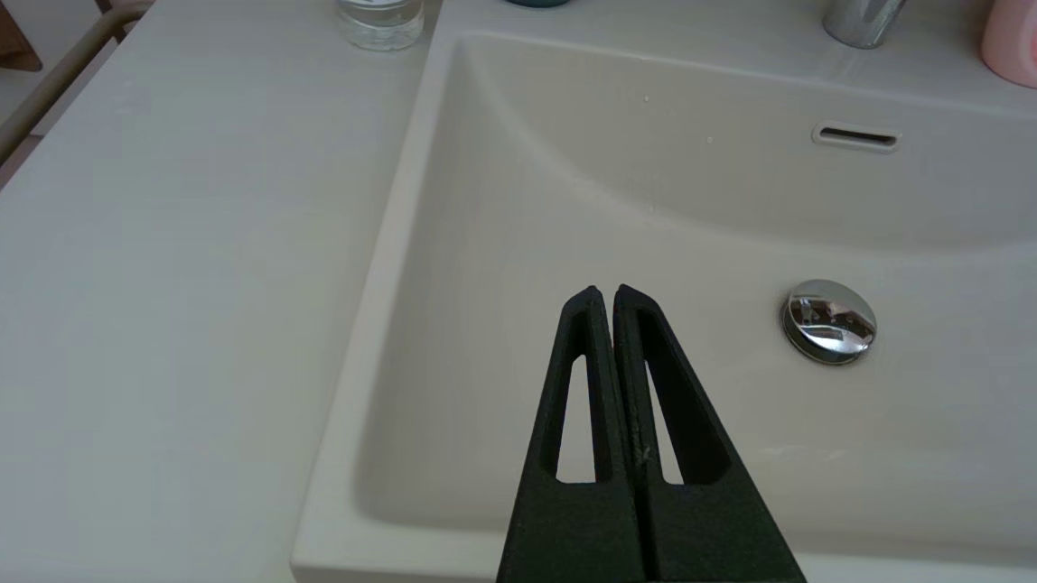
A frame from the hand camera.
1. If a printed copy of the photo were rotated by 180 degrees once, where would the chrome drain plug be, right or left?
left
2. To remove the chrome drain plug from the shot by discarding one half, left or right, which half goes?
right
